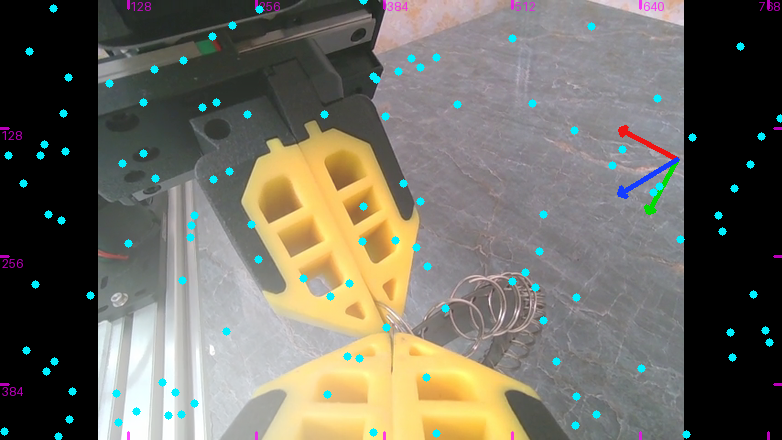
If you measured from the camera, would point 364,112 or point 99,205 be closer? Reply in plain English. Closer: point 364,112
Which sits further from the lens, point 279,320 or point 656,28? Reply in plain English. Point 656,28 is the farther one.
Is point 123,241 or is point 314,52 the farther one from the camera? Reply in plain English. Point 123,241 sits farther back.
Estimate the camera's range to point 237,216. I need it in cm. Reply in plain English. It's 8.9 centimetres away.
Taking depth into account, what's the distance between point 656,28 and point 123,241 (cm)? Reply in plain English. Close to 73.2 centimetres.
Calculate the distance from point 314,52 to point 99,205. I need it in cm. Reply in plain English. ~33.3 centimetres
